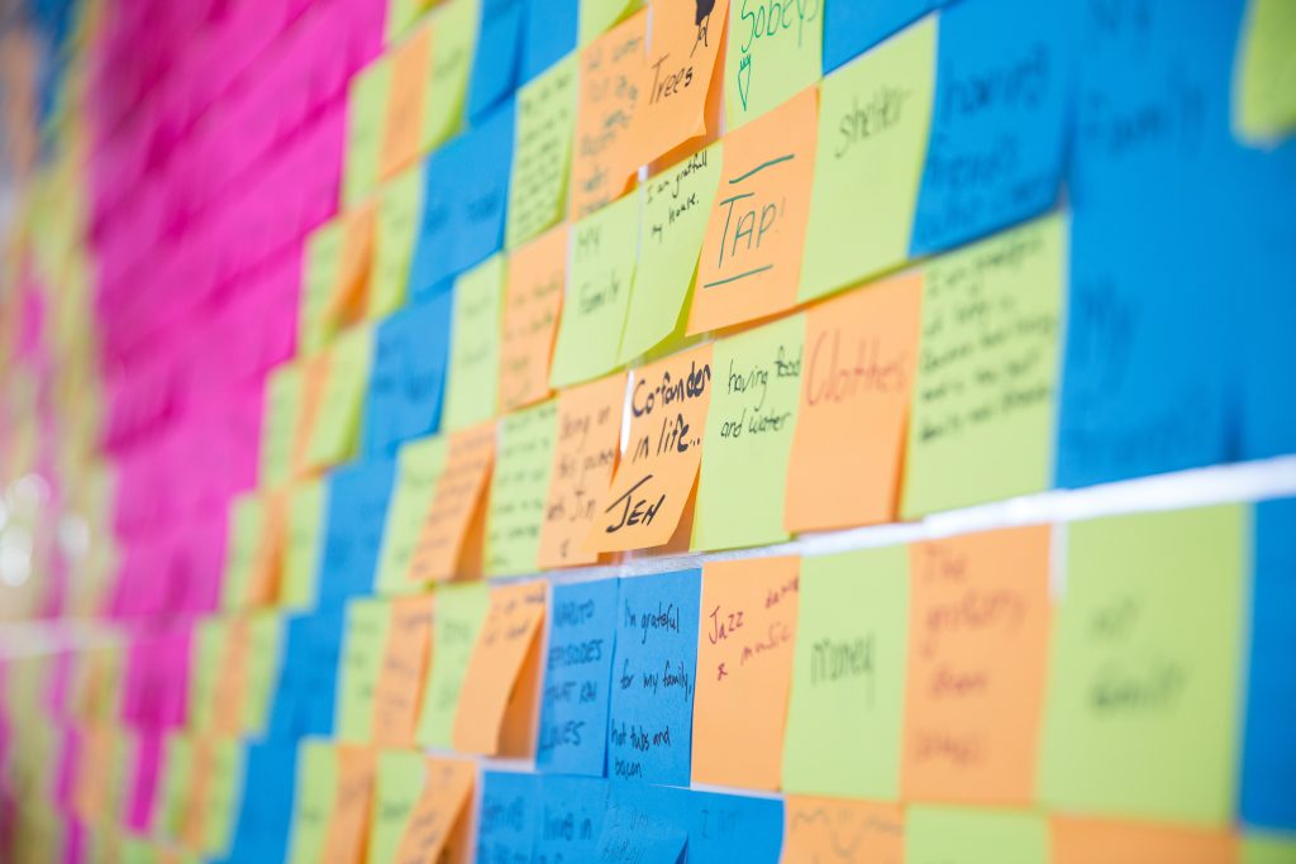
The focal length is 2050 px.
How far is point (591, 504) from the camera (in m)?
0.77
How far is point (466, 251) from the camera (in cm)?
91.9
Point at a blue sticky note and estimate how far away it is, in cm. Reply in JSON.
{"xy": [654, 679], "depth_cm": 72.0}
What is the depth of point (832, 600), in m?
0.63
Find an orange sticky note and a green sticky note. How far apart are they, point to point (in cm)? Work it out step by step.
Orange sticky note: at (976, 666), depth ~ 57.3 cm
Green sticky note: at (1147, 668), depth ~ 52.2 cm
Offset in the image plane ~ 3.6 cm
Depth offset = 57.3 - 52.2 = 5.1 cm
Total distance = sqrt(offset in the image plane**2 + depth offset**2) = sqrt(3.6**2 + 5.1**2) = 6.2 cm
